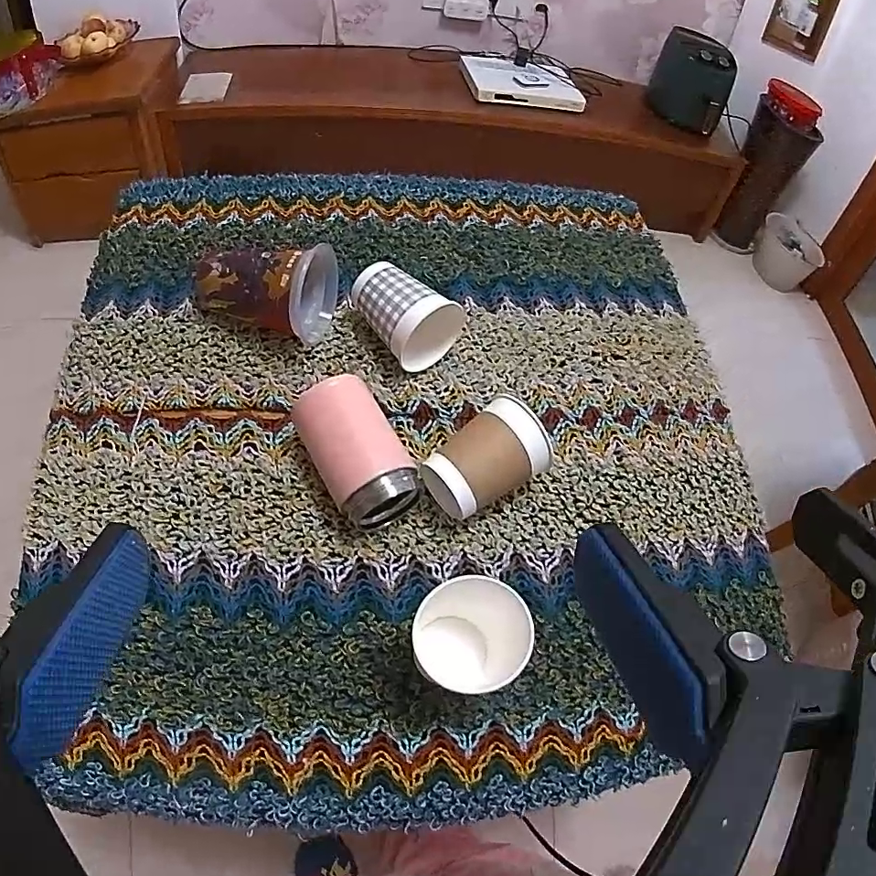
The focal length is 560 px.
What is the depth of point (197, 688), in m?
0.335
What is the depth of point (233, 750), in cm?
31.2
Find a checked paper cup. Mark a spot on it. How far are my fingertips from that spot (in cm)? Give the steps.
Where the fingertips would meet: pixel (355, 522), depth ≈ 13.1 cm
Checked paper cup: pixel (408, 316), depth ≈ 44.1 cm
Forward = object depth - fingertip depth = 44.1 - 13.1 = 31.0 cm
Right of the fingertips ≈ 4.1 cm
Down from the fingertips ≈ -8.1 cm
Distance = √(forward² + right² + down²) = √(31.0² + 4.1² + (-8.1)²) = 32.3 cm
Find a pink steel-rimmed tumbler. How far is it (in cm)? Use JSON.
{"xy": [348, 450], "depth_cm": 37.9}
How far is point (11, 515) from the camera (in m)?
1.026
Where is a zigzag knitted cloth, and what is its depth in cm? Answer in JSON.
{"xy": [261, 678], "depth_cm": 34.2}
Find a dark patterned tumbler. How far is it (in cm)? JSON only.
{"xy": [261, 289], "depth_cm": 45.2}
